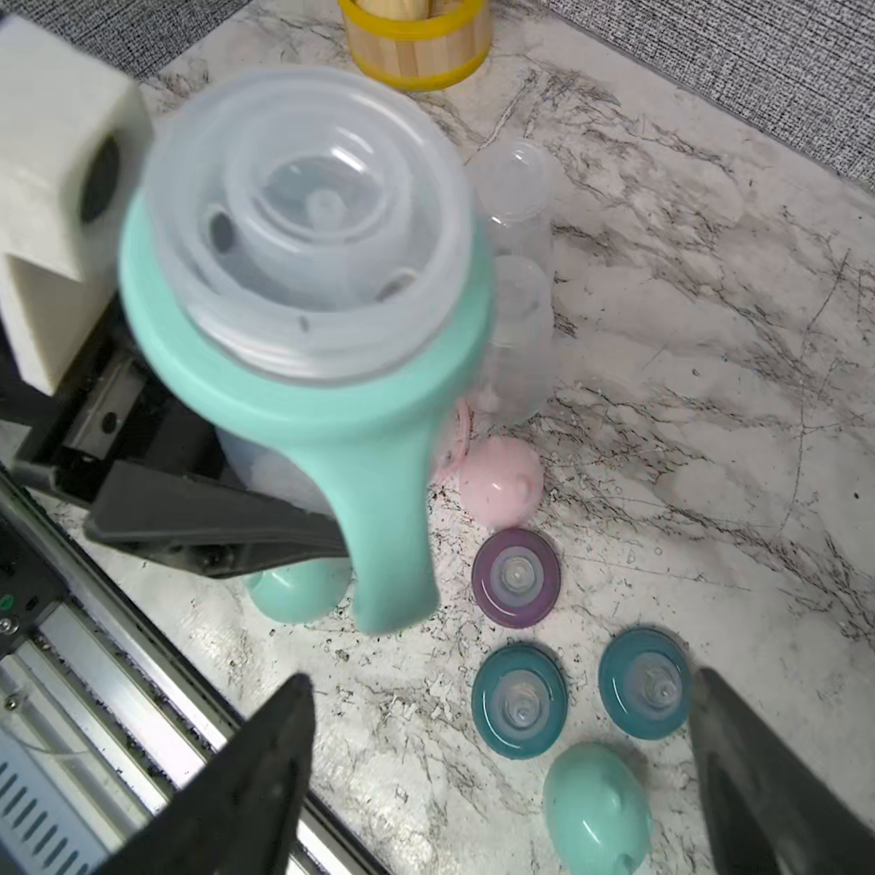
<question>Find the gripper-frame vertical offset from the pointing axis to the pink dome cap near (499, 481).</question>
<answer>down by 4.2 inches</answer>
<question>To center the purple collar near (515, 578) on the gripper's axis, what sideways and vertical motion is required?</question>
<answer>right by 0.2 inches / down by 6.6 inches</answer>
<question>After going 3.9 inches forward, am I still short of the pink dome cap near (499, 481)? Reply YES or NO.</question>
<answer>YES</answer>
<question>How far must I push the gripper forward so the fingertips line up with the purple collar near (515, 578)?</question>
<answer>8.4 inches</answer>
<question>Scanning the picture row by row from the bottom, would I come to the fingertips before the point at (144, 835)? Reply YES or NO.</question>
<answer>NO</answer>
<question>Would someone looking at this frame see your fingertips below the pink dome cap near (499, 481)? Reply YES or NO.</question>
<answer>YES</answer>
